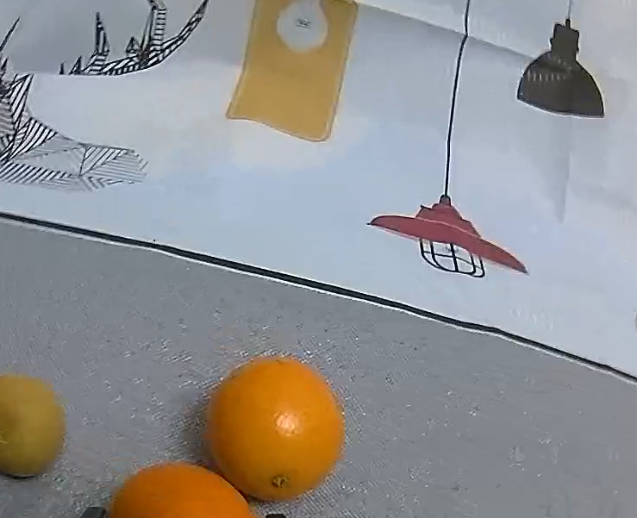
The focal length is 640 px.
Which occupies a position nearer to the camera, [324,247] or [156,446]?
[156,446]

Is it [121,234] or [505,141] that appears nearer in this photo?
[121,234]

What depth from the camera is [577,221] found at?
0.36 metres

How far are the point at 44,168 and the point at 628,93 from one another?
35.4cm

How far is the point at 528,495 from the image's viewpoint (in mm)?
192

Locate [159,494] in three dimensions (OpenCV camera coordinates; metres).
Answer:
(-0.031, 0.047, 0.120)

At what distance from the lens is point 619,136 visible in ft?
1.24

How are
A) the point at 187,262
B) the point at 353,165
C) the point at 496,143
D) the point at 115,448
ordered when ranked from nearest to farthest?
1. the point at 115,448
2. the point at 187,262
3. the point at 353,165
4. the point at 496,143

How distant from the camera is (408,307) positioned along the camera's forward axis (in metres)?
0.26

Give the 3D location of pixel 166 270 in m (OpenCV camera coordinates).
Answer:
(-0.058, 0.004, 0.246)

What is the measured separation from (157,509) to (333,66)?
31.3 centimetres

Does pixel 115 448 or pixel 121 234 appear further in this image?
pixel 121 234

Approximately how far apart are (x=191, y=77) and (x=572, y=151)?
233mm

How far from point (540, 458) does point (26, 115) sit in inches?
11.75

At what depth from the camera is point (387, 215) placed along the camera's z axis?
1.035 feet

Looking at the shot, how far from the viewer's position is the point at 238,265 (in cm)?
25.8

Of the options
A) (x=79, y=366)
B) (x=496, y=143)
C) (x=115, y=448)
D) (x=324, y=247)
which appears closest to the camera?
(x=115, y=448)

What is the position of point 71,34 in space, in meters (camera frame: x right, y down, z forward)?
(-0.143, -0.143, 0.360)

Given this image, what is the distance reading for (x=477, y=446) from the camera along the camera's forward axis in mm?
205

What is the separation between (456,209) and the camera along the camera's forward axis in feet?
1.11

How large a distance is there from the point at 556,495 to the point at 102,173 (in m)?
0.24

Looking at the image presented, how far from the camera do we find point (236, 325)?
227 mm
